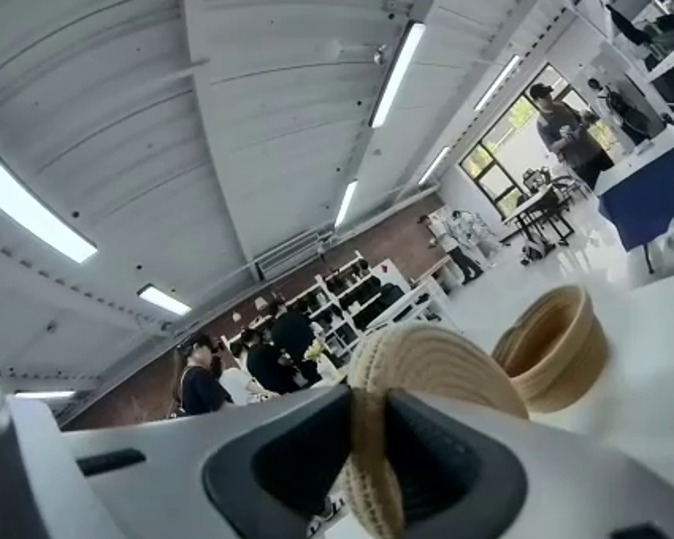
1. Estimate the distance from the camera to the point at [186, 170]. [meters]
1.99 m
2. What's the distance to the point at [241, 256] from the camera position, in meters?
4.12 m
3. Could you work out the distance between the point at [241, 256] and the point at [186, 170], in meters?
2.25 m
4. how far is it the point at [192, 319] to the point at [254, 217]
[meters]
2.50 m
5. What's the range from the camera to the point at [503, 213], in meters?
4.27 m
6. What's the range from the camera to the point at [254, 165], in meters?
2.53 m
